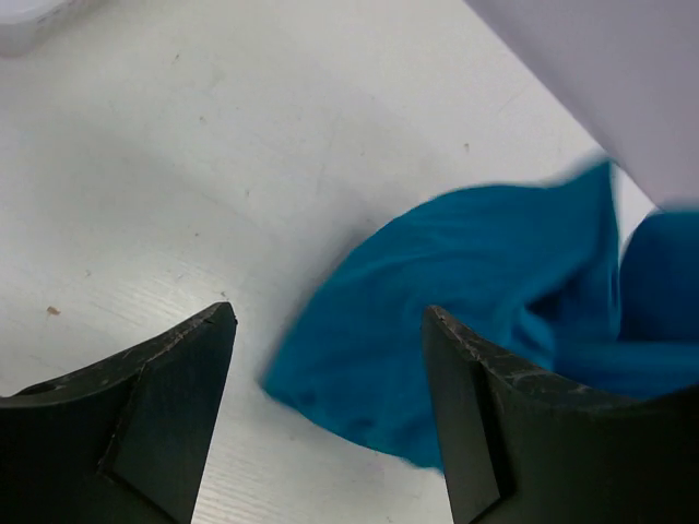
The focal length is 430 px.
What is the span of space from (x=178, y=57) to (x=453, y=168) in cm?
28.1

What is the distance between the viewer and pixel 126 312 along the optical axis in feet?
0.927

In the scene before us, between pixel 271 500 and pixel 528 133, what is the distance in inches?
19.21

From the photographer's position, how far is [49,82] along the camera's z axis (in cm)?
27.6

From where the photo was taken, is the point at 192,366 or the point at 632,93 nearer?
the point at 192,366

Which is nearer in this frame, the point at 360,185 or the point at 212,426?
the point at 212,426

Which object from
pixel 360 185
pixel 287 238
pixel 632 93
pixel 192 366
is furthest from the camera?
pixel 632 93

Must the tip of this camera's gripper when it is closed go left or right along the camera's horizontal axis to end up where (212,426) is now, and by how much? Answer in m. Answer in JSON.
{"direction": "left", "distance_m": 0.034}

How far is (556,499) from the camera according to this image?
6.1cm

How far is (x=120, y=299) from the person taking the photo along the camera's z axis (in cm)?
28.2

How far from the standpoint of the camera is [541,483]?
6.4cm

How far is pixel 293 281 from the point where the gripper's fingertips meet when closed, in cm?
19.9

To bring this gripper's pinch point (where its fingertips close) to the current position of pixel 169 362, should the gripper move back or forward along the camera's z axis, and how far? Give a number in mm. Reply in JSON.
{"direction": "back", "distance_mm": 52}

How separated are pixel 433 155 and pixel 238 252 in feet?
0.759

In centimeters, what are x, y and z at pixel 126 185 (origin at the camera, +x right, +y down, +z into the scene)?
(-14.7, -5.6, 29.2)

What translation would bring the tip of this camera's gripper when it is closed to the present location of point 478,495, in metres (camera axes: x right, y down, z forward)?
(0.033, 0.030, -0.063)

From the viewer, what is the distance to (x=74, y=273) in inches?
10.64

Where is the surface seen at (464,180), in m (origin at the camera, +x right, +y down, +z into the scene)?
(0.132, -0.092, 0.459)

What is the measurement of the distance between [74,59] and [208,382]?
274 millimetres

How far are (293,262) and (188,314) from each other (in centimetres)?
9.1

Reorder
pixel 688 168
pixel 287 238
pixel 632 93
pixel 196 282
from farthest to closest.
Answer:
pixel 688 168 → pixel 632 93 → pixel 287 238 → pixel 196 282

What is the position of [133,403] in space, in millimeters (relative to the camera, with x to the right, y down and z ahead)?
(-40, 26, 81)

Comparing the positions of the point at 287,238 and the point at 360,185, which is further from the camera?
the point at 360,185

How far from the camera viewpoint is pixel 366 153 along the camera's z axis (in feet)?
1.304

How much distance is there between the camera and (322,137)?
0.376 metres

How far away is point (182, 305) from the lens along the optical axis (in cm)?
30.1

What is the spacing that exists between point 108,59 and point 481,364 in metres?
0.324
